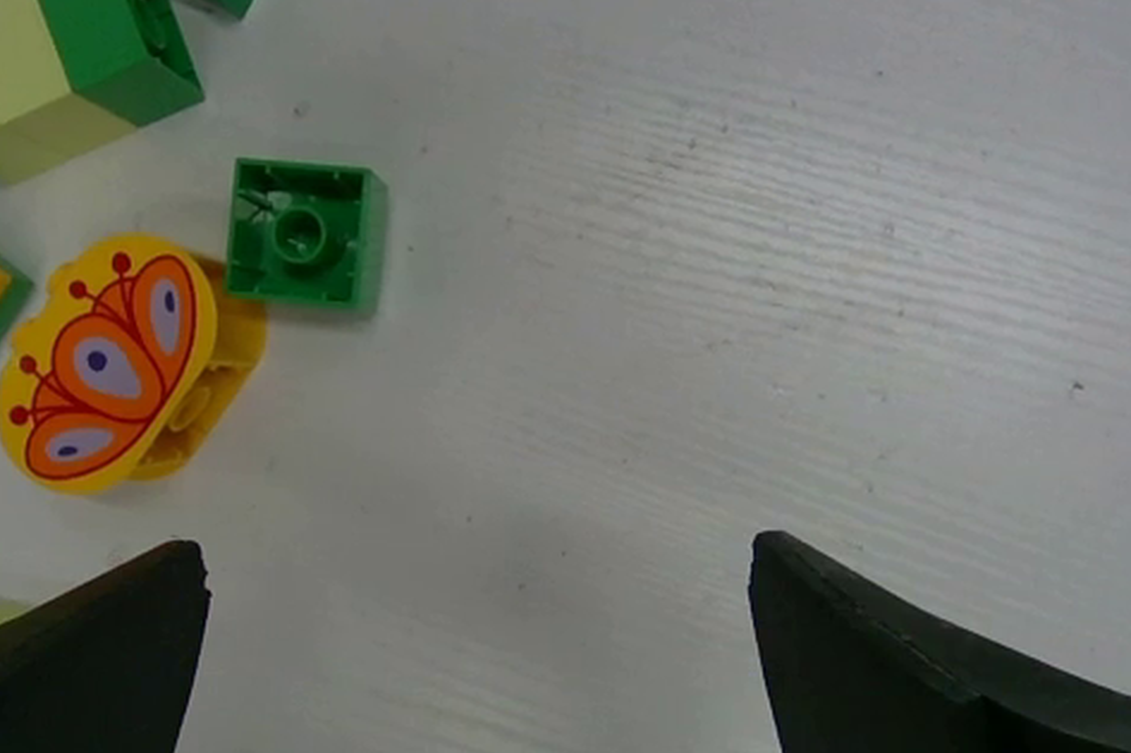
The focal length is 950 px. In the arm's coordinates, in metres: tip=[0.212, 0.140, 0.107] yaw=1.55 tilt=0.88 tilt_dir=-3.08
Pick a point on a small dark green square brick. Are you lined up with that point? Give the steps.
Small dark green square brick: pixel (304, 223)
Where the gripper would land if it went straight down: (526, 511)
Gap right in the image ≈ -0.048 m
Gap up in the image ≈ 0.069 m
Image right, in the arm's axes = (cos(yaw), sin(yaw)) = (cos(1.55), sin(1.55)) = (0.021, 1.000)
Image up, in the arm's axes = (-sin(yaw), cos(yaw)) = (-1.000, 0.021)
Move = gap right × image right + gap up × image up = -0.048 × (0.021, 1.000) + 0.069 × (-1.000, 0.021) = (-0.070, -0.047) m
Goal = tip + move = (0.212, 0.140) + (-0.070, -0.047) = (0.142, 0.093) m
Distance to move = √((-0.070)² + (-0.047)²) = 0.084 m
Lined up (within 0.02 m)? 0.084 ≥ 0.02, so no
